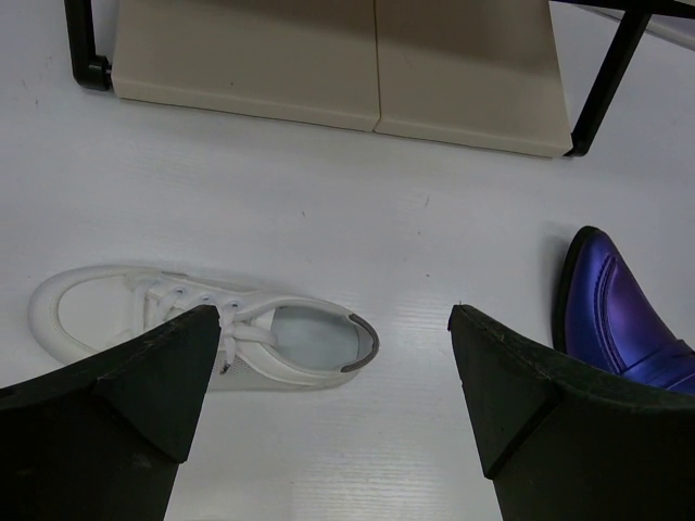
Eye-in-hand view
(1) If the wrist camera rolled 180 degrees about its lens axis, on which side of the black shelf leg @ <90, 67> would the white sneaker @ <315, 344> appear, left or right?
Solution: Left
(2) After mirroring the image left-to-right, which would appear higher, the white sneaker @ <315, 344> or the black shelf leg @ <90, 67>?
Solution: The black shelf leg
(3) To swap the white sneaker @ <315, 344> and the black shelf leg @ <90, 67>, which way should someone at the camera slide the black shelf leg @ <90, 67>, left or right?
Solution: Right
